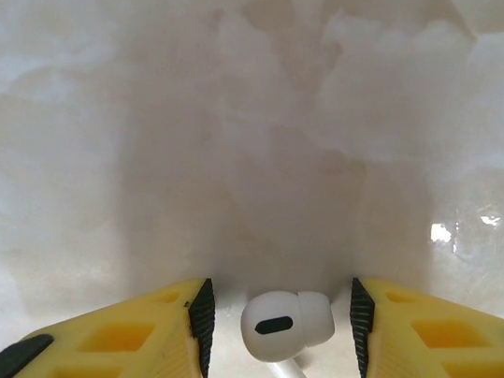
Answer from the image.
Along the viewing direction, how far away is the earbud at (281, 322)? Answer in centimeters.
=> Approximately 8.2 centimeters.
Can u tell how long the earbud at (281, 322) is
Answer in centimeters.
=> Approximately 2.1 centimeters.
